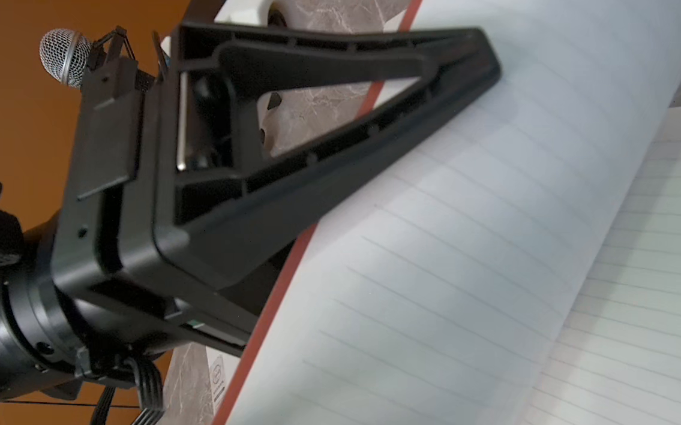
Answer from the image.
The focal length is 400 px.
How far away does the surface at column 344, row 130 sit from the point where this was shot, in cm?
Roughly 9.3 centimetres
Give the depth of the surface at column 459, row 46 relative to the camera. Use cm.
Roughly 10.2 centimetres
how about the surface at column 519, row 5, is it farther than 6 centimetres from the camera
Yes
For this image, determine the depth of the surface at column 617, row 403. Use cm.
Roughly 17.5 centimetres
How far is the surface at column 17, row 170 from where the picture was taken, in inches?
Roughly 21.1 inches
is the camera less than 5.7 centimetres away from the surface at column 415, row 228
No
